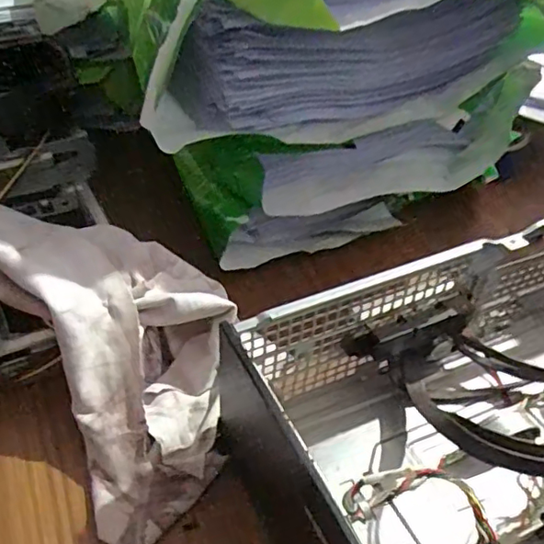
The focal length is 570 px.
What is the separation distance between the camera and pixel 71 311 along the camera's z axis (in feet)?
1.04

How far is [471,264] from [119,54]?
0.40 meters

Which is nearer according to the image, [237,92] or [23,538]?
[23,538]

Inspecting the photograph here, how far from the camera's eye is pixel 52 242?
0.37 metres

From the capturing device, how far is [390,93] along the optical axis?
409 mm

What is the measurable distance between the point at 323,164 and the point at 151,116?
12.5 cm

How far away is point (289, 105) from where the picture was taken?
405mm

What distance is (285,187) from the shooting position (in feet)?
1.34

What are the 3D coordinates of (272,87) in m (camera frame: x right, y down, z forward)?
(0.000, -0.124, 0.395)

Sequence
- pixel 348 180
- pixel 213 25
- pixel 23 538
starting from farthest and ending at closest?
pixel 348 180
pixel 213 25
pixel 23 538

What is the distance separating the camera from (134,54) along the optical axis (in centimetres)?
55.9

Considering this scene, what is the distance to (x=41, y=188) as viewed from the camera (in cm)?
48.2

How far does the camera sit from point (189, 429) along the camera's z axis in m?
0.33

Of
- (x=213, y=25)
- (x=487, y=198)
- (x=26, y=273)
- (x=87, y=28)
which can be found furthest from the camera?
(x=487, y=198)

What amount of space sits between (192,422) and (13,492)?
0.11 metres

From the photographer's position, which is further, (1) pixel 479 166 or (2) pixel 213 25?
(1) pixel 479 166

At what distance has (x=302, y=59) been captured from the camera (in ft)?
1.28

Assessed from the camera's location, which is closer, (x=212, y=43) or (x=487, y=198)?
(x=212, y=43)

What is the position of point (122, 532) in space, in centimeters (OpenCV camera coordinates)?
(-7.7, 13.5, 28.4)

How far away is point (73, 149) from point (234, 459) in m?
0.30

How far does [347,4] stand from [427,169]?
0.422 ft

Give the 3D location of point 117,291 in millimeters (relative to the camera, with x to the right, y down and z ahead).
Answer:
(-94, 12, 340)

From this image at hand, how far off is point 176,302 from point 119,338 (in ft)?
0.13
